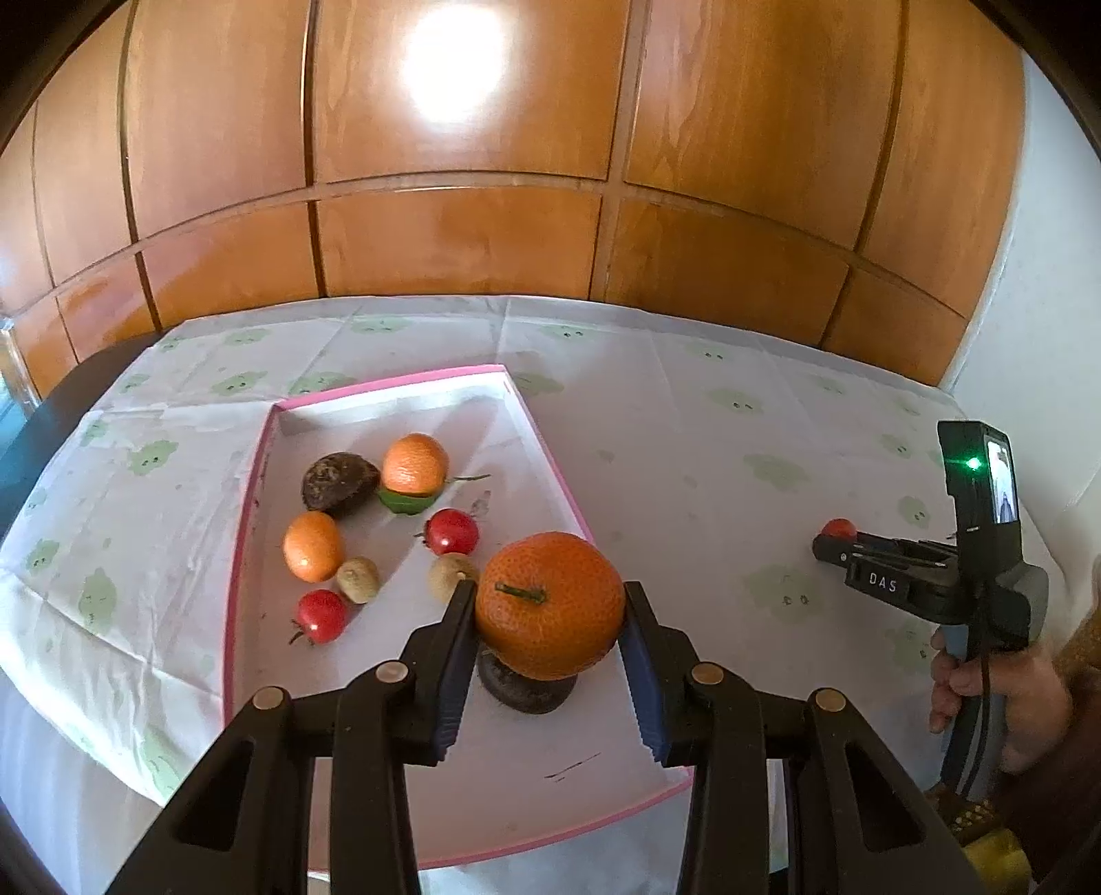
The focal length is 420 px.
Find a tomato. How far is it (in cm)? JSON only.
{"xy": [449, 533], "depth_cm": 21.6}
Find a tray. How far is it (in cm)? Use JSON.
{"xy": [521, 781], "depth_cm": 15.0}
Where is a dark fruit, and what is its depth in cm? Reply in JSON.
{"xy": [342, 480], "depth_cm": 22.8}
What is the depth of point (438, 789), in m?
0.143
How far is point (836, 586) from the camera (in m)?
0.242
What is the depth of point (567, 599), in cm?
9.7
